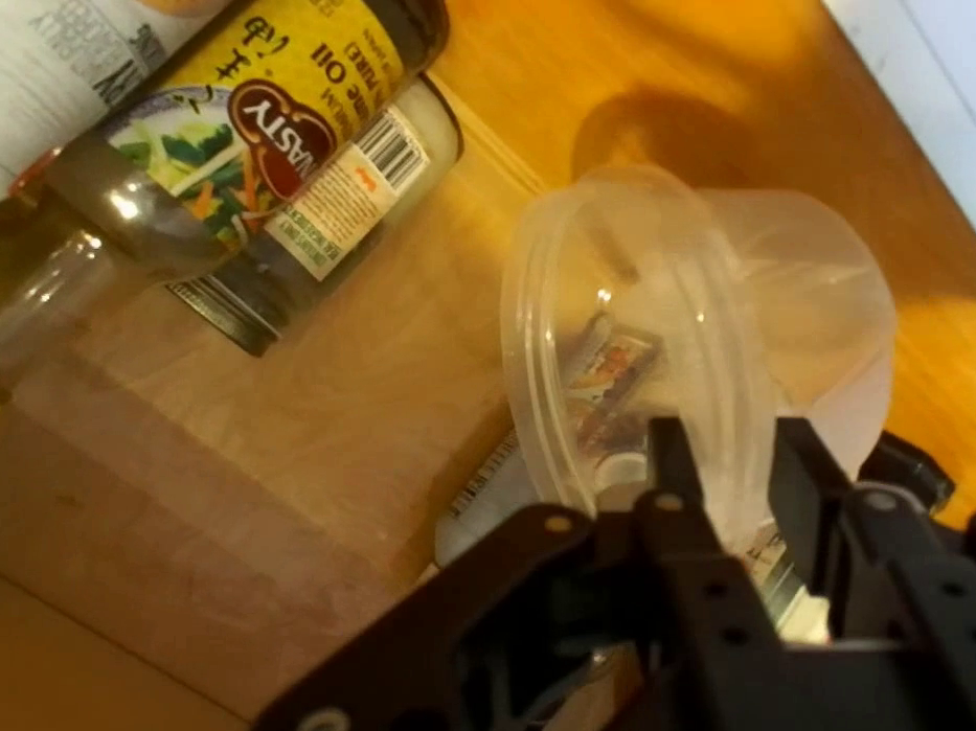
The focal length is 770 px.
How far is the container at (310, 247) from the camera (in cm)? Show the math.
True size ≈ 13.8 cm
Opposite edges: (211, 323), (455, 121)
Apparent size = √((455 - 211)² + (323 - 121)²) = 317 px
Distance = focal length · true size / apparent size = 770 · 13.8 / 317 = 33.5 cm
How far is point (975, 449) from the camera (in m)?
0.287
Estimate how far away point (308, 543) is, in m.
0.393
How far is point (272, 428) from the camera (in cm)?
38.4
